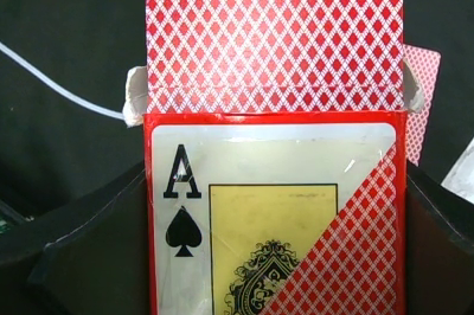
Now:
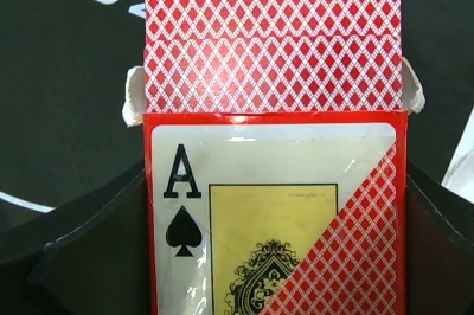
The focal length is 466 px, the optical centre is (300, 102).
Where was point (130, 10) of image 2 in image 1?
out of view
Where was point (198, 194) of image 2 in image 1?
moved
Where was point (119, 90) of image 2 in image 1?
hidden
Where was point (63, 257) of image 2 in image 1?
on the gripper
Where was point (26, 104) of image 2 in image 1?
[94, 6]
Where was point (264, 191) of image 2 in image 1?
moved
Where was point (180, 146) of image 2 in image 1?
moved
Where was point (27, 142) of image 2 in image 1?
[86, 40]
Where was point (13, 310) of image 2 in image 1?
on the gripper
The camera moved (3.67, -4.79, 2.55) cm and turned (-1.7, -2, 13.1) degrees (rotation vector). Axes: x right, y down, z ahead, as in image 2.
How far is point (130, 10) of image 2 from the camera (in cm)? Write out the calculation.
Same point in image 1: out of view, so can't triangulate
Estimated depth ≈ 31.8 cm
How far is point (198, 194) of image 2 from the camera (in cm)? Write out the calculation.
Same point in image 1: it moved, so can't triangulate
Estimated depth ≈ 11.2 cm
